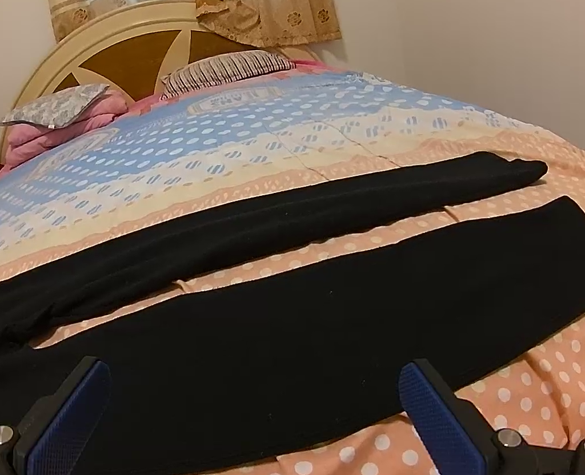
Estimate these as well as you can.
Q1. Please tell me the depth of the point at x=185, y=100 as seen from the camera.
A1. It's 48.5 inches away.

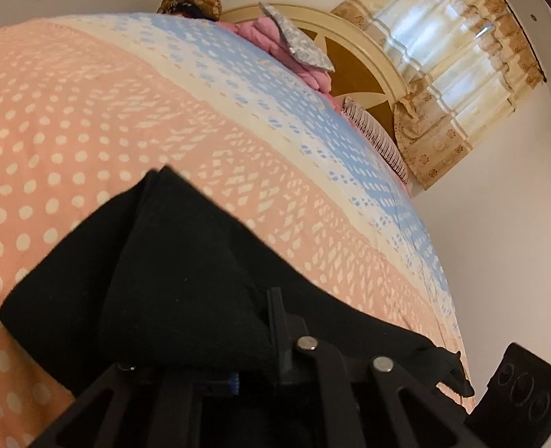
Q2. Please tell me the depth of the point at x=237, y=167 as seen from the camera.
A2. It's 10.1 inches away.

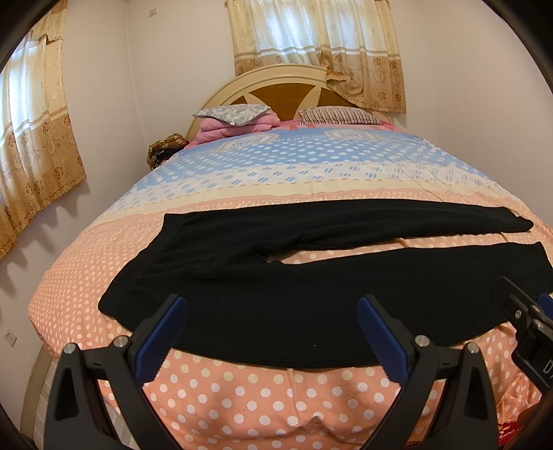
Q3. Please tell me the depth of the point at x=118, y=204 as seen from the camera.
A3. It's 24.5 inches away.

